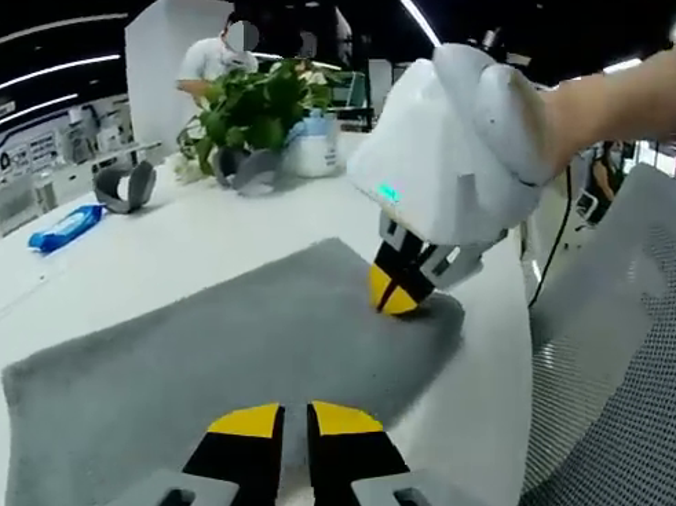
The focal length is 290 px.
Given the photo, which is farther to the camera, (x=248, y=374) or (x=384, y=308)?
(x=384, y=308)

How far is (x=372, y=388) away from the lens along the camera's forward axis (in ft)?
0.579

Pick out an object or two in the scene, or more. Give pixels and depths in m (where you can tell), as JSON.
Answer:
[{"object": "green leafy plant", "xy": [248, 102], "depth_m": 0.536}, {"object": "white mesh chair", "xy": [627, 349]}, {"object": "grey fluffy rectangular towel", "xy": [219, 363], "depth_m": 0.186}, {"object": "white jug-like vessel", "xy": [317, 145], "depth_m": 0.608}, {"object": "round white bench", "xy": [81, 253], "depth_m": 0.337}]

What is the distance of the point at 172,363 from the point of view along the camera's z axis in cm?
18.0

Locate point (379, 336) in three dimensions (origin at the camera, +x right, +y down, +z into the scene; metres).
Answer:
(0.033, 0.065, 0.221)

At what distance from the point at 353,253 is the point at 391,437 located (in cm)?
22.1

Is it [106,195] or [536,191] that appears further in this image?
[106,195]

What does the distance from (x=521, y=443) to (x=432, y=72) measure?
0.208 metres

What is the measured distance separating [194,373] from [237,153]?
524 mm

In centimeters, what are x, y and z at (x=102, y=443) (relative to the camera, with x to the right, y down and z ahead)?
(-14.6, 12.0, 10.8)

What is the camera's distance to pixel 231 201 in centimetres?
50.9

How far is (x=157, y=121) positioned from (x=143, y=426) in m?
3.479

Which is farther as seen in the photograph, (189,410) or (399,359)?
(399,359)

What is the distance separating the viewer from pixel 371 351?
8.12 inches

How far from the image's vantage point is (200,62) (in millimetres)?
1203

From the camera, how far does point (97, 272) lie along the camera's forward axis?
288mm

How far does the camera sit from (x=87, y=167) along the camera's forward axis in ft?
5.922

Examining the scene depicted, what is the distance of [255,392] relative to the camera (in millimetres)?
167
